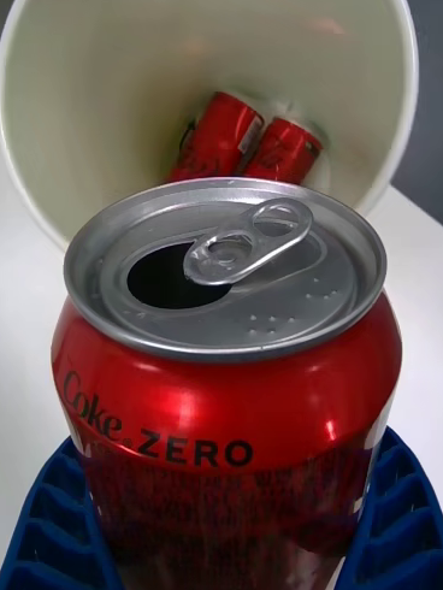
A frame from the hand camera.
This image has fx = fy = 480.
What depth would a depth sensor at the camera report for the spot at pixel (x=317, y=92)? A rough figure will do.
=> Estimated at 13 inches.
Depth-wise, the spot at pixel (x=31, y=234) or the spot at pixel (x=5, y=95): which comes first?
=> The spot at pixel (x=5, y=95).
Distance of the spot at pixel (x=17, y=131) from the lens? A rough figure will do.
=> Close to 10 inches.
